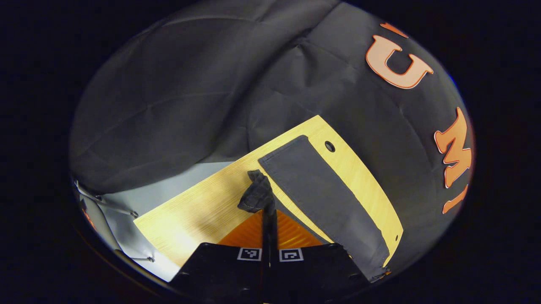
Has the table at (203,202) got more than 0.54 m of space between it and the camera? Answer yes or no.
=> no
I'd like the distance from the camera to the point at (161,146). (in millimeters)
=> approx. 530 mm
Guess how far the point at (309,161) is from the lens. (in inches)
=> approx. 15.6 in
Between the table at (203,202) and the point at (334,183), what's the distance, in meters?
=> approx. 0.374 m
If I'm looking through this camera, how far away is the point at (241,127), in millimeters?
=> approx. 819 mm
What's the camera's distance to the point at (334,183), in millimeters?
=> approx. 392 mm
